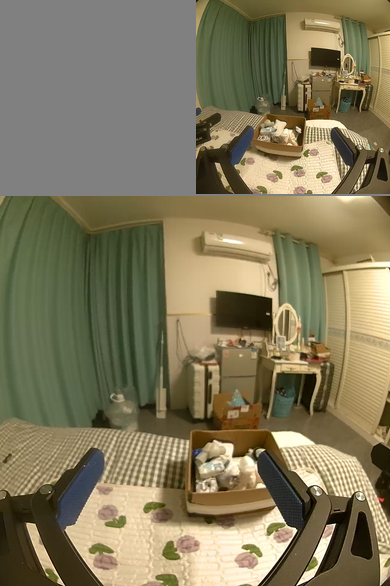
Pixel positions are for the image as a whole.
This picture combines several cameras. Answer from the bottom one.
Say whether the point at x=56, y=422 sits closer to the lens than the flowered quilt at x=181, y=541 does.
No
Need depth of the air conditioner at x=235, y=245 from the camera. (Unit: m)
~1.571 m
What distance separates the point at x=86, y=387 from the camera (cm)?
~170.2 cm
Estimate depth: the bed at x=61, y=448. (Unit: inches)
~18.4 in
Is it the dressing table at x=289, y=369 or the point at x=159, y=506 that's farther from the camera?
The dressing table at x=289, y=369
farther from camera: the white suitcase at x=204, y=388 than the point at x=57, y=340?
Yes
